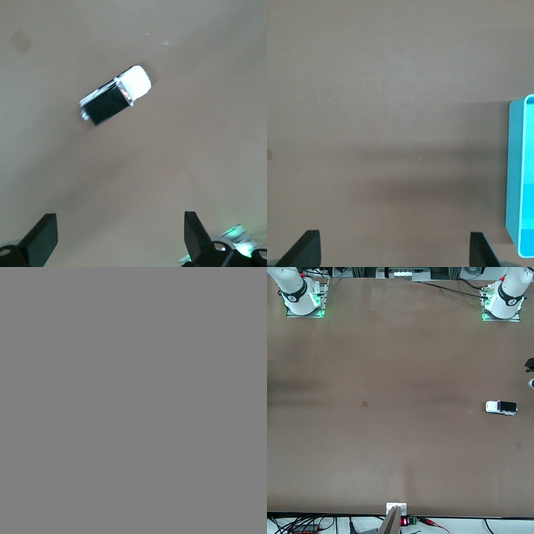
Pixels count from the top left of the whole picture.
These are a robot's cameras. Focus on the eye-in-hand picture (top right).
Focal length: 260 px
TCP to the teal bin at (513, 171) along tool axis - 14 inches
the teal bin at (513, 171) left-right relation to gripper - right
